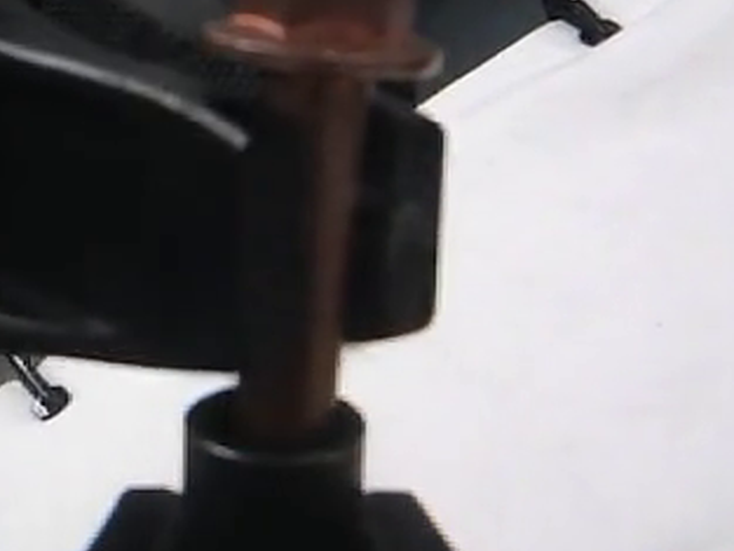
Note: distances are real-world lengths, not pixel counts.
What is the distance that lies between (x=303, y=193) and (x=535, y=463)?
41.1cm

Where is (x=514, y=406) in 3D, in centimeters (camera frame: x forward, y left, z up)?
(51.4, -6.5, -5.8)

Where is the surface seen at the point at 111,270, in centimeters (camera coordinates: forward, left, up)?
(9.9, 2.2, 0.0)

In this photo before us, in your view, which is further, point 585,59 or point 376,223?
point 585,59

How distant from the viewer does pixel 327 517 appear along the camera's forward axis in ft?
0.341

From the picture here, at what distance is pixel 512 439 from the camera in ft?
1.645

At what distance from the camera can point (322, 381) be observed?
10.1 centimetres

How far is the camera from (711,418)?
0.470 meters

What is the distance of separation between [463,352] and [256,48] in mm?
472

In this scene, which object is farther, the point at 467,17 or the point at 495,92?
the point at 467,17

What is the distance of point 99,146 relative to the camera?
3.82 inches

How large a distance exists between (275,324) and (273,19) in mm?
25

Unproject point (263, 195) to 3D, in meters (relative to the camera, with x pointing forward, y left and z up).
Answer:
(0.091, 0.008, 0.006)

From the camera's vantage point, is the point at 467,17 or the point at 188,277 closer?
the point at 188,277

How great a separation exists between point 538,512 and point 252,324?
39.1cm

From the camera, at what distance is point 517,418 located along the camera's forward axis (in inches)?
20.05

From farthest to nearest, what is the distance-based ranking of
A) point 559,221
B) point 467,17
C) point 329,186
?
point 467,17, point 559,221, point 329,186

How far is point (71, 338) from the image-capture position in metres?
0.104

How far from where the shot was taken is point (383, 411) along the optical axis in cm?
54.5

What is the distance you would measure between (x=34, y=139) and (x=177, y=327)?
2.3cm

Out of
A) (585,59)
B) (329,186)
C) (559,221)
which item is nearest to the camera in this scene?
(329,186)

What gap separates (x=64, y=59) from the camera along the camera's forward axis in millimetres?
99

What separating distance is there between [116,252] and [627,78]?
598mm
